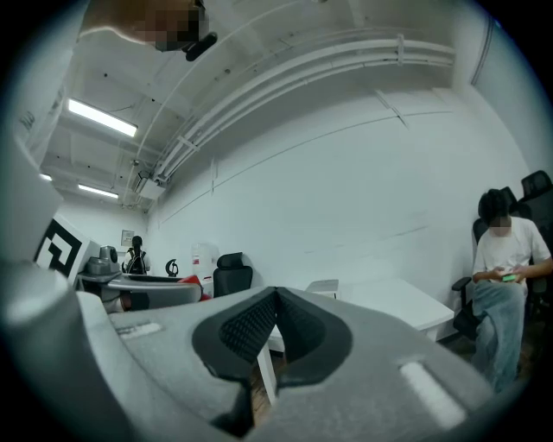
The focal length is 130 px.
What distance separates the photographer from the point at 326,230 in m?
1.017

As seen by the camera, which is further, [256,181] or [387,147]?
[256,181]

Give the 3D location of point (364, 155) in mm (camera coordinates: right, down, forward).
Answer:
(762, -577, 952)

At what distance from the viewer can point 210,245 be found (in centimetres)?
151.1

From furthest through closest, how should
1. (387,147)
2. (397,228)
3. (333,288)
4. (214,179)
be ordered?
(214,179) > (387,147) > (397,228) > (333,288)

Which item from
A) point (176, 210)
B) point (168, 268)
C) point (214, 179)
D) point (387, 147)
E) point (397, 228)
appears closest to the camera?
point (397, 228)

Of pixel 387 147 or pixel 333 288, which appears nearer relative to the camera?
pixel 333 288

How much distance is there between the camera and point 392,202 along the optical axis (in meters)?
0.806

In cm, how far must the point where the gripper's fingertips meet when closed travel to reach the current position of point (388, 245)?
107.0

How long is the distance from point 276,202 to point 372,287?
109.9cm

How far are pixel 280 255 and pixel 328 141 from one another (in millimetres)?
1211

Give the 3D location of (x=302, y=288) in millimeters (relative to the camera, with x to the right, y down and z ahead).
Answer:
(214, 571, 1018)

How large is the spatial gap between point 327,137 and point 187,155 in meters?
2.115

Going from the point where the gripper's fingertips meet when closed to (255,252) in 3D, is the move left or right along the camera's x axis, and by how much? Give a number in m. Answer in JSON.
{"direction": "left", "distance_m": 0.217}

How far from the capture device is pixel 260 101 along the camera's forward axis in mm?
1182

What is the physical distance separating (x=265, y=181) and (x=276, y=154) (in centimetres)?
35.2

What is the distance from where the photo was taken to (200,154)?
226.2cm

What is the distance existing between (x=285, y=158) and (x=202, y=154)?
1.940 meters

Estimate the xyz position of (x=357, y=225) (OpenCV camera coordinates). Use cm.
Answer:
(61.5, 3.4, 91.3)

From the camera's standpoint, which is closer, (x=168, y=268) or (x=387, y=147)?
(x=387, y=147)

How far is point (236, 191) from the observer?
155.3 cm

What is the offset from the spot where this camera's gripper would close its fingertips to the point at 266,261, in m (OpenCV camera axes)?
(-0.098, 0.330, 1.107)

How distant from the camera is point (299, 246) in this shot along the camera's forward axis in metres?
1.096

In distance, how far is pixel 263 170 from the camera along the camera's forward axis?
141.1 centimetres

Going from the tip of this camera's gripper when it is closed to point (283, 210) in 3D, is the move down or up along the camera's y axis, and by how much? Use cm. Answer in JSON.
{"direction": "up", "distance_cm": 15.8}

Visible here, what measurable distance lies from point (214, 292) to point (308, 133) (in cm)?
199.0

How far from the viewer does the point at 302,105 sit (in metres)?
1.348
